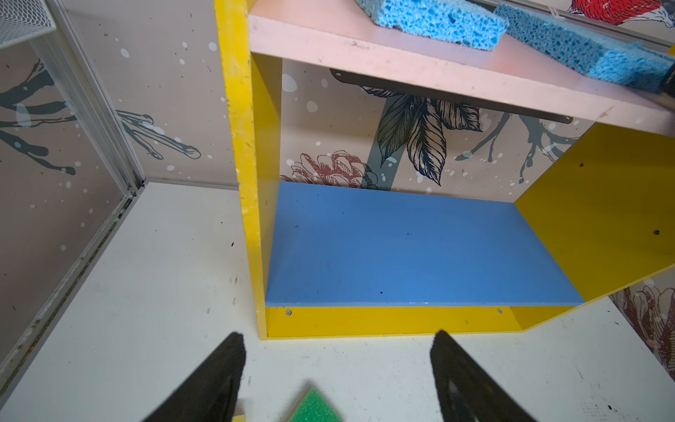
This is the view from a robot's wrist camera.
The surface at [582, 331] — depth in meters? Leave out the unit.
0.507
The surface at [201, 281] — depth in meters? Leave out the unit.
0.424
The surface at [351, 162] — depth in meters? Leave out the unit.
0.596
